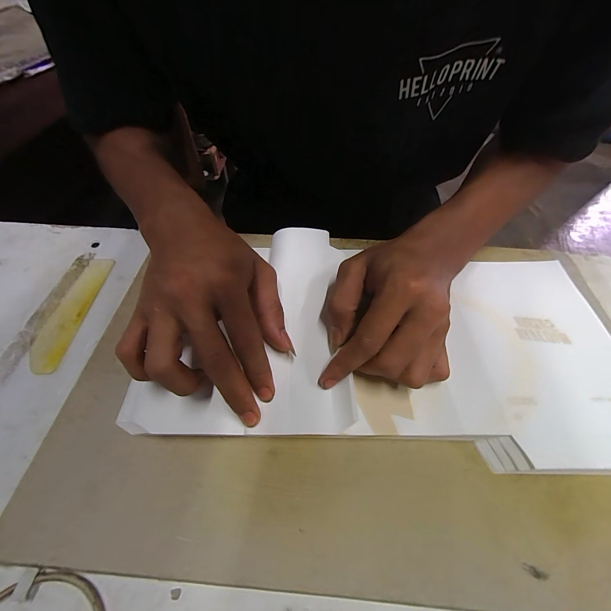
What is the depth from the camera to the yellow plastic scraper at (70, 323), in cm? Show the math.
Edges: (98, 258), (34, 374)
Real span across the view ≈ 11.8 cm
Span in the image = √((98 - 34)² + (374 - 258)²) = 132 px
Focal length ≈ 290 px
Distance from the camera = focal length × real span / span in the image = 290 × 11.8 / 132 = 25.9 cm
